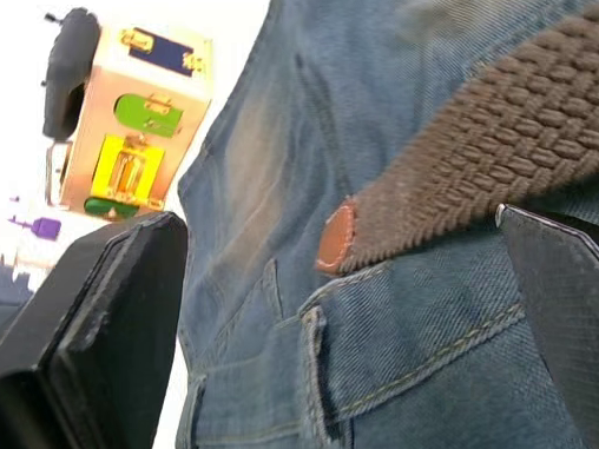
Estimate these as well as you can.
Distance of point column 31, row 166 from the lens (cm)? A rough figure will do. 80 centimetres.
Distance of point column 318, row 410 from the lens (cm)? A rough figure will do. 19 centimetres.
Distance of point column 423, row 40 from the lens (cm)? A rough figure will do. 18 centimetres.
